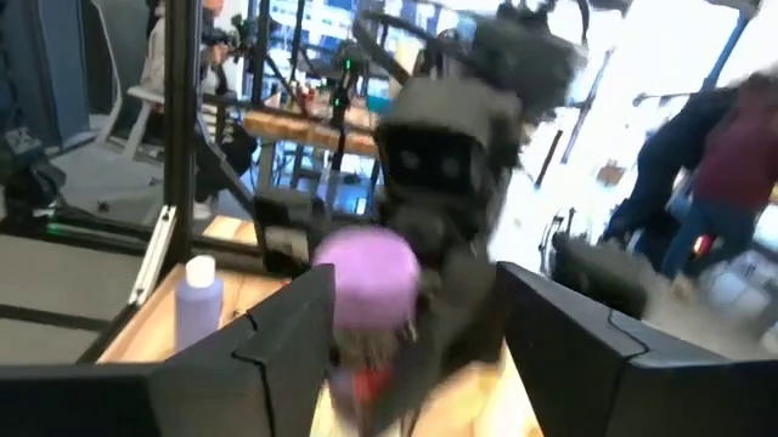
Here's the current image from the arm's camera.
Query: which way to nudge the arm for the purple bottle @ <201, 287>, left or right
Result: left
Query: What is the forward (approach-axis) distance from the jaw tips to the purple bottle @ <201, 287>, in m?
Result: approx. 0.272 metres
